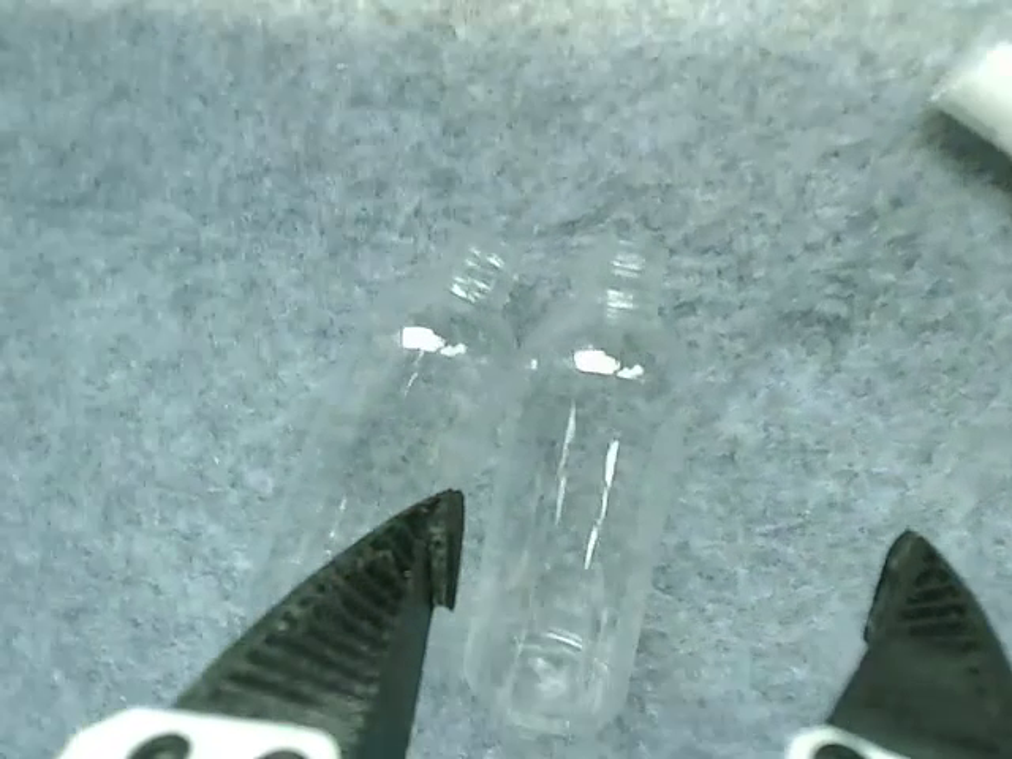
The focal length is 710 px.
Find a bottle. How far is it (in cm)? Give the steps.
Pixel: (581, 497)
Opposite edges: (498, 472), (667, 508)
Size in the image = sqrt((667 - 498)^2 + (508 - 472)^2) = 173 px
True size ≈ 4.7 cm
Depth = focal length * true size / size in the image = 710 * 4.7 / 173 = 19.3 cm
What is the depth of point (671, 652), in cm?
19.3
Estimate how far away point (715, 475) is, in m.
0.184
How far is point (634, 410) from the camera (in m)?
0.186
